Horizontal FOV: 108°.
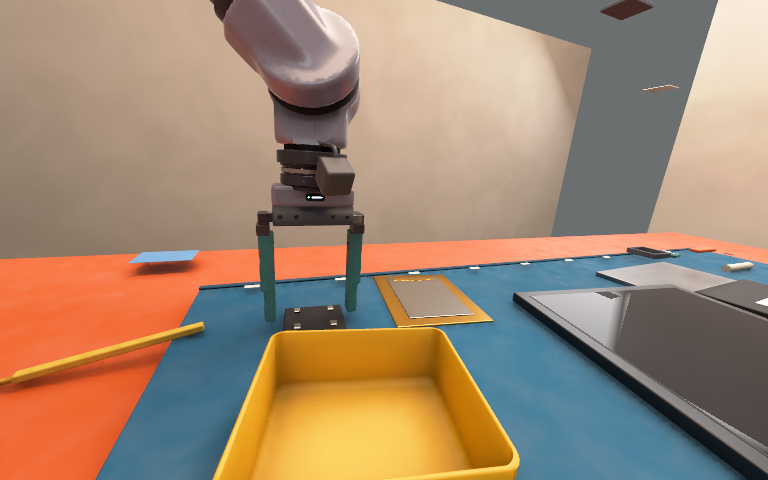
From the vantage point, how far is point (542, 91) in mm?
2201

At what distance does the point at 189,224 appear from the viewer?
1592 millimetres

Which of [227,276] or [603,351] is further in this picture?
[227,276]

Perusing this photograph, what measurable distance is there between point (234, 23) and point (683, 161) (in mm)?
2335

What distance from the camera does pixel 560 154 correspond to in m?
2.434

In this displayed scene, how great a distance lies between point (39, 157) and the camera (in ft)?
4.299

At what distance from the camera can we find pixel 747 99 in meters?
1.406

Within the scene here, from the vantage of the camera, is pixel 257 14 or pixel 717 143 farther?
pixel 717 143

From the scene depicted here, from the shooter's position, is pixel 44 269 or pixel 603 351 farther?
pixel 44 269

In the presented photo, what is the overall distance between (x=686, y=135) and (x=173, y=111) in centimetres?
279.8

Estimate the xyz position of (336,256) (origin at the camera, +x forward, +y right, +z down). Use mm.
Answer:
(640, -107, 37)

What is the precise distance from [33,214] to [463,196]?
244.5cm

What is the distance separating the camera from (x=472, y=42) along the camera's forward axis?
1901 millimetres

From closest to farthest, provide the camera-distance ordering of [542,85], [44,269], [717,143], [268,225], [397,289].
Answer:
[268,225] → [397,289] → [44,269] → [717,143] → [542,85]

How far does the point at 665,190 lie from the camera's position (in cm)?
171.1

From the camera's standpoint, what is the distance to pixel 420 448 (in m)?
0.192

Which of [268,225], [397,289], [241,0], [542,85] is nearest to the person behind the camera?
[241,0]

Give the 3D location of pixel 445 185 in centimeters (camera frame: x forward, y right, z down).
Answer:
(211.1, 45.8, -40.6)

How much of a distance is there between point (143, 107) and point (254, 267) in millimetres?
1444

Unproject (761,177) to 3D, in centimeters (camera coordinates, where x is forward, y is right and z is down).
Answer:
(137.4, 182.7, -30.3)

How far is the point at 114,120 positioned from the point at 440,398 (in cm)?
189.8

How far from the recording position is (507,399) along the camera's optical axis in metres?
0.243

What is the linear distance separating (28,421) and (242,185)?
1587 millimetres
